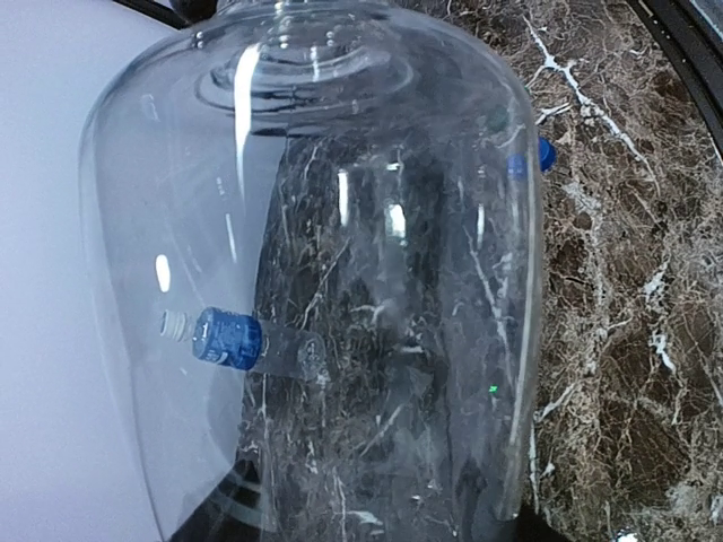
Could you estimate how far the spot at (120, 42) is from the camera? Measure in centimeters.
~65 cm

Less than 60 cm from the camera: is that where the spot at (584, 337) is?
yes

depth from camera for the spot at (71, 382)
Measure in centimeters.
~48 cm

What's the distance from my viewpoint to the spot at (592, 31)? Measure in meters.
~0.29 m

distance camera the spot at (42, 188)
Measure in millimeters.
~510 mm

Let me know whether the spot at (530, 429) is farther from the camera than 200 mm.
yes

